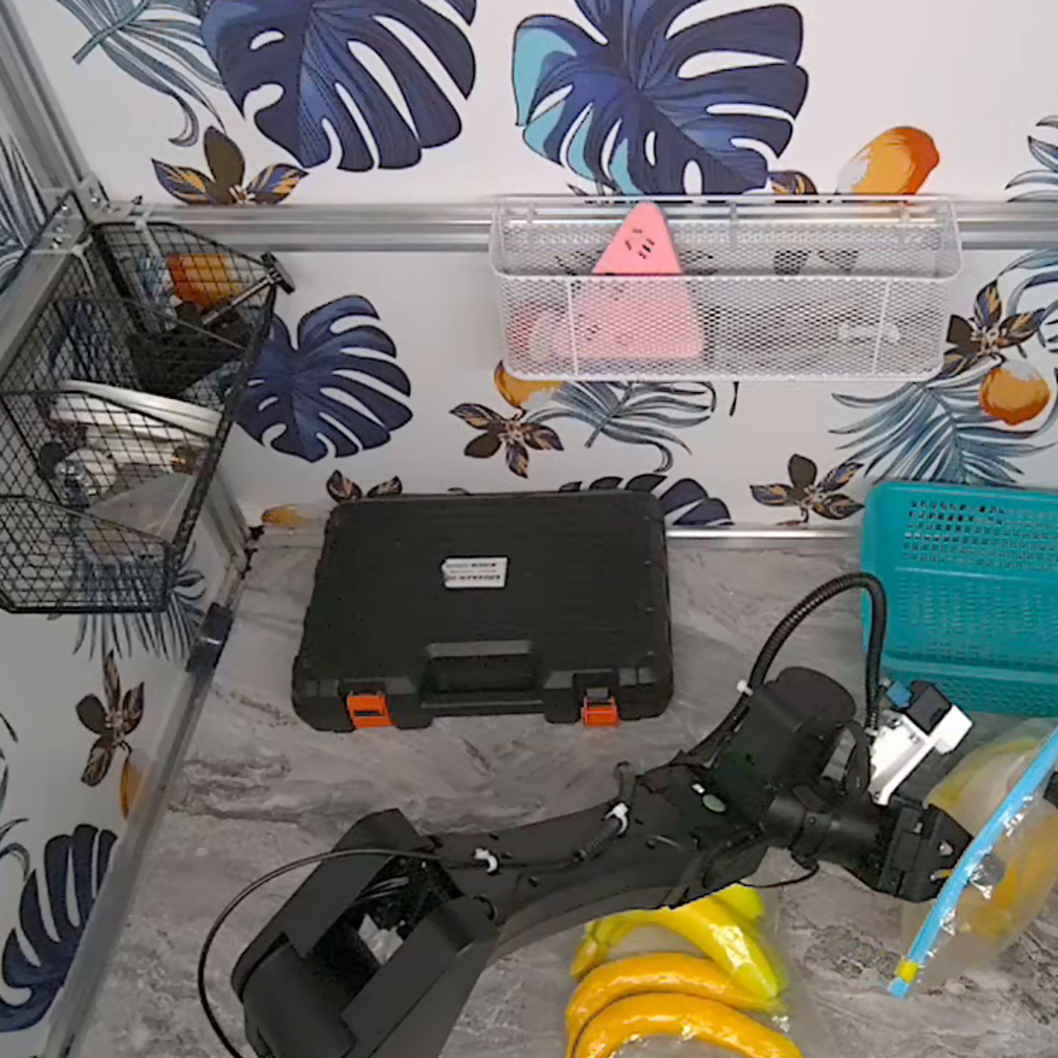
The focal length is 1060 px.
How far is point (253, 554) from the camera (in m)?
1.25
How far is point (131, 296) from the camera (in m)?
0.99
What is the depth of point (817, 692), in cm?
70.0
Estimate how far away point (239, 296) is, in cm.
95.4
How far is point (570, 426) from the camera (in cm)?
117.0
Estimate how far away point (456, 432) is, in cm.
117.4
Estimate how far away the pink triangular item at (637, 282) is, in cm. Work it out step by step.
True span ≈ 12.7 cm
Edges: (637, 205), (637, 358)
Span in pixels = 358 - 205 = 153 px
Distance = focal length · true span / span in pixels = 1060 · 12.7 / 153 = 88.0 cm
